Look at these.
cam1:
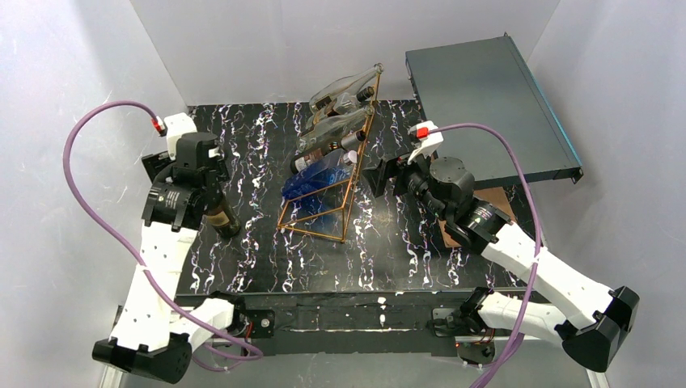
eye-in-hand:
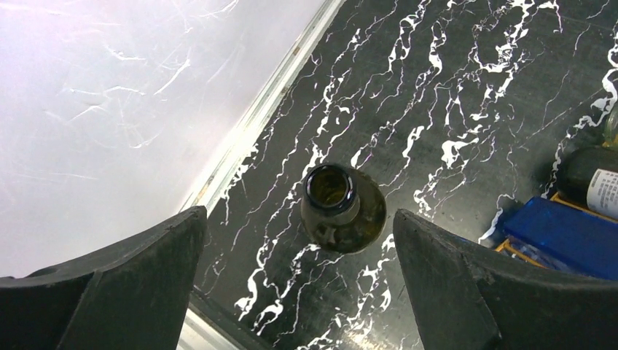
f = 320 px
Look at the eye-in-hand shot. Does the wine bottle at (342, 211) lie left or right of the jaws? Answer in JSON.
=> {"value": "right"}
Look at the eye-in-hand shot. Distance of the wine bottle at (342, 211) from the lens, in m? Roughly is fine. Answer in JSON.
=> {"value_m": 0.16}
